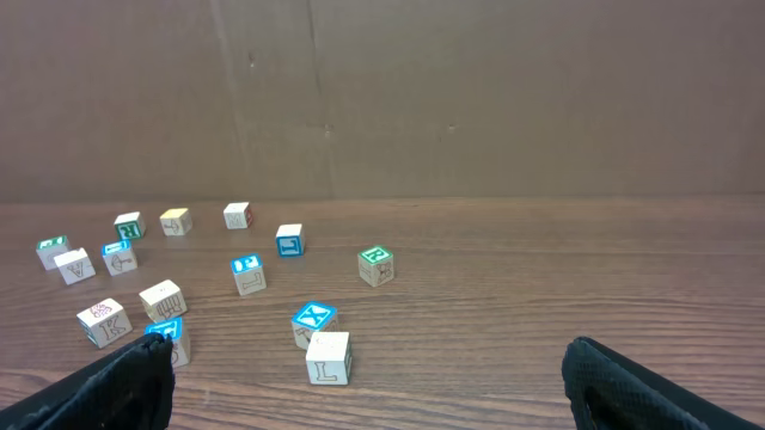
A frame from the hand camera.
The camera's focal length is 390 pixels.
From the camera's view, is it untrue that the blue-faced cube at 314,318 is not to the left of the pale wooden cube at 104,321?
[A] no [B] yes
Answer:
A
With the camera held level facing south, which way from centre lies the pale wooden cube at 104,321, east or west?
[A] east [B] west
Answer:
A
